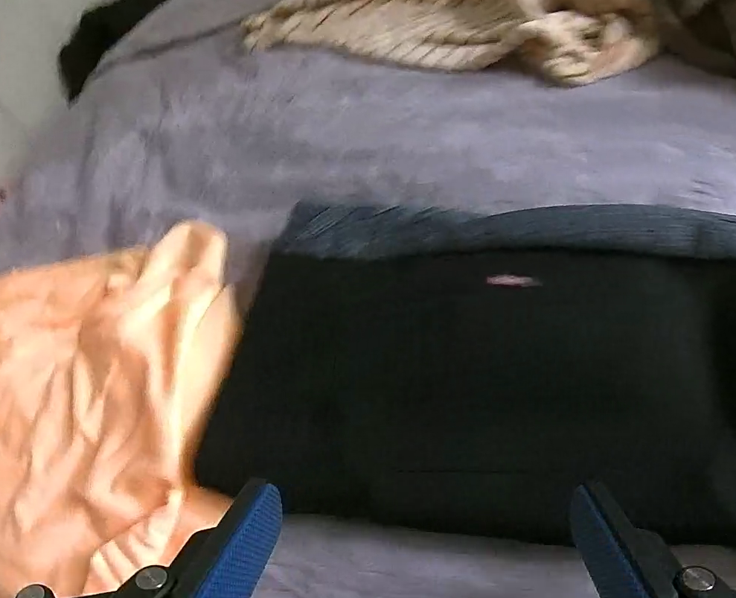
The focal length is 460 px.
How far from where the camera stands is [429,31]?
0.439 meters

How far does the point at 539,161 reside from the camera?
0.985 feet

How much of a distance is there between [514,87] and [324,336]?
276 mm

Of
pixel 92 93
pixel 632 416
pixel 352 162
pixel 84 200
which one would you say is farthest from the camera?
pixel 92 93

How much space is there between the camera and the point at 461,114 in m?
0.344

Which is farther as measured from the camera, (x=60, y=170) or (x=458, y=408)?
(x=60, y=170)

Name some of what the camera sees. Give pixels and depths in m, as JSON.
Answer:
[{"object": "crumpled peach garment", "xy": [55, 397], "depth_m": 0.278}, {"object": "bed", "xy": [420, 137], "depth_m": 0.334}]

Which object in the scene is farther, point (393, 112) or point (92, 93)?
point (92, 93)

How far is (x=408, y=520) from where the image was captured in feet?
0.632

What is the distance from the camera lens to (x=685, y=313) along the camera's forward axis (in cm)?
21.5

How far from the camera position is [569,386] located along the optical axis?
208 mm

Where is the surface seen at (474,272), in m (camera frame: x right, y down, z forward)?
(0.059, -0.016, 0.252)

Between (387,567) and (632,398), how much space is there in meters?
0.147

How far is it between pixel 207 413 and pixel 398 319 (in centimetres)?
11.7

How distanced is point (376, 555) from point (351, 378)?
0.298 feet

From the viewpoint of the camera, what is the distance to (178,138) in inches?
17.41

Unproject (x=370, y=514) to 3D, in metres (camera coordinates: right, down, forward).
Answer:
(0.000, 0.099, 0.198)

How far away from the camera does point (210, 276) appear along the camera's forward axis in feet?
1.003
